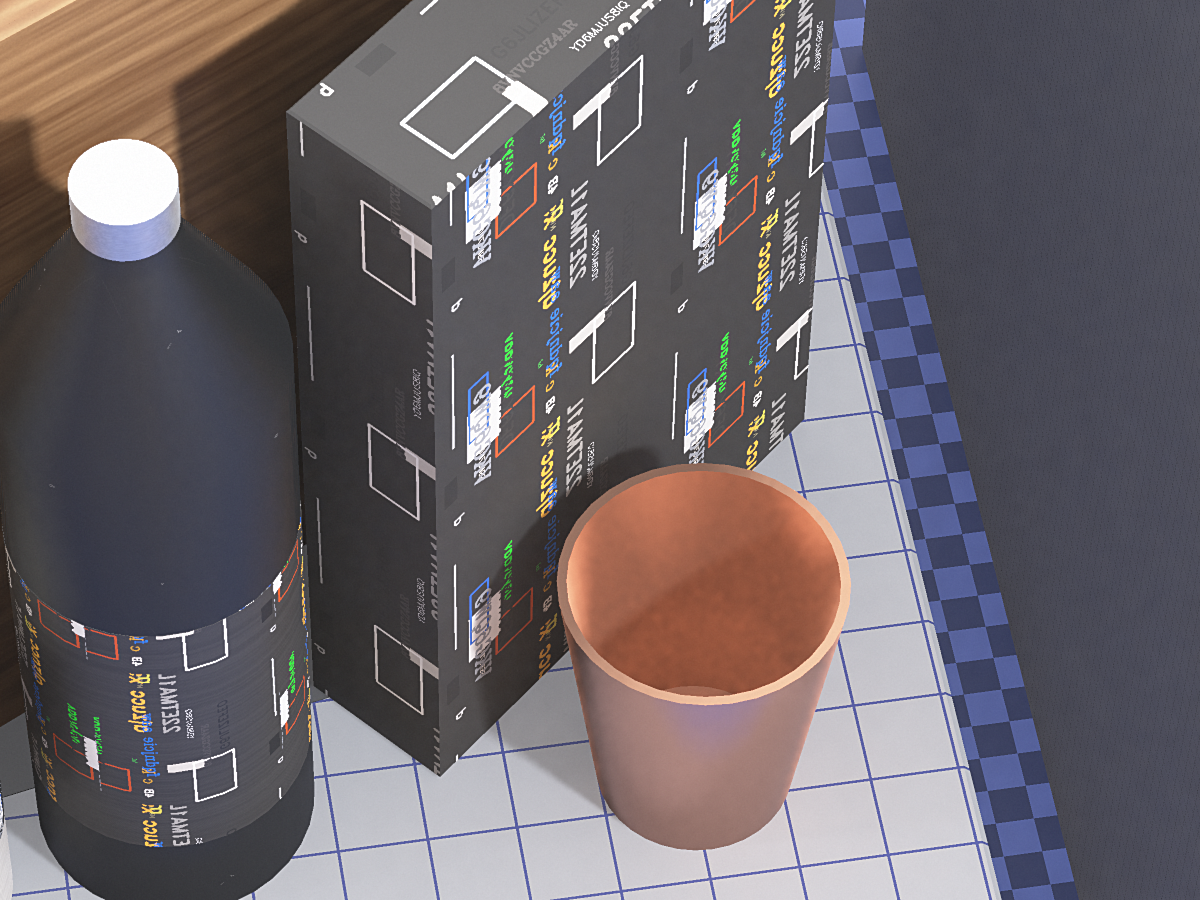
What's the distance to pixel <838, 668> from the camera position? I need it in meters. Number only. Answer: 1.81
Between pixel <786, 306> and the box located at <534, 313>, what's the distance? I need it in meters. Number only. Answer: 0.18
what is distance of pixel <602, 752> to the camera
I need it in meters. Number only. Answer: 1.74
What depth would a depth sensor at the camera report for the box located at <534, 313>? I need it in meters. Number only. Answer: 1.64
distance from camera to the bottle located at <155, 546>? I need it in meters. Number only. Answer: 1.59
